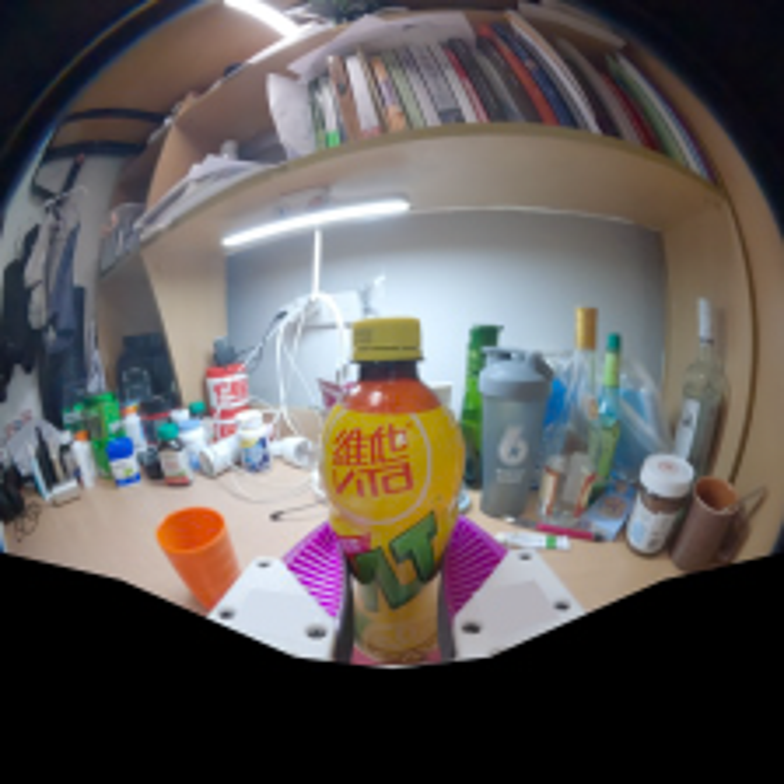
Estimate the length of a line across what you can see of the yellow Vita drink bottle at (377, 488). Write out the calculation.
Real span ≈ 4.8 cm
Edges: (322, 484), (458, 496)
Span in the image = sqrt((458 - 322)^2 + (496 - 484)^2) = 137 px
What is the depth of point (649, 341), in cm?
48.5
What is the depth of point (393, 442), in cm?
9.3
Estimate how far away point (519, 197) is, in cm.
38.5
